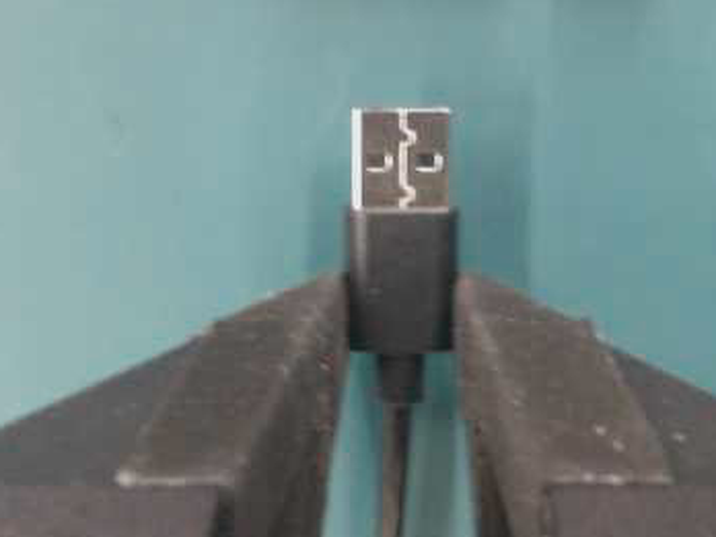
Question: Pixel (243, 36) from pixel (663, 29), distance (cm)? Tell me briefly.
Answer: Between pixel (243, 36) and pixel (663, 29), the distance is 5.4 cm.

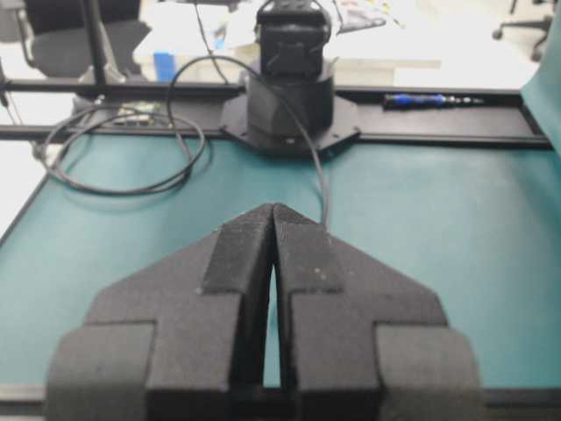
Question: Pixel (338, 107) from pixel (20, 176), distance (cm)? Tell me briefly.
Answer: Between pixel (338, 107) and pixel (20, 176), the distance is 43.4 cm.

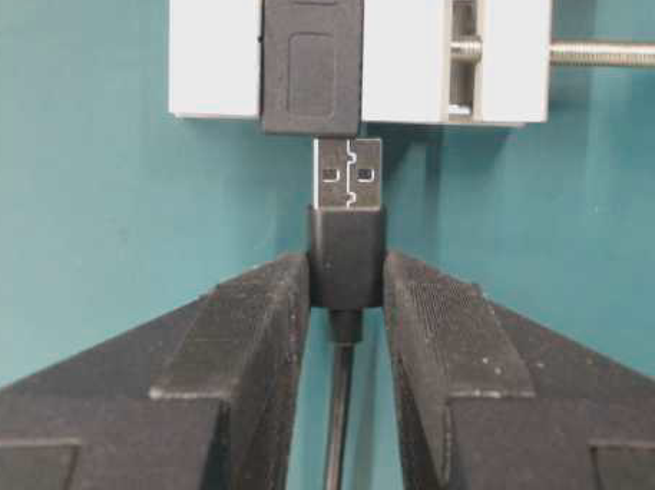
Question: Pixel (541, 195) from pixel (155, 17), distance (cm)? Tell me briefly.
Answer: Between pixel (541, 195) and pixel (155, 17), the distance is 8.6 cm.

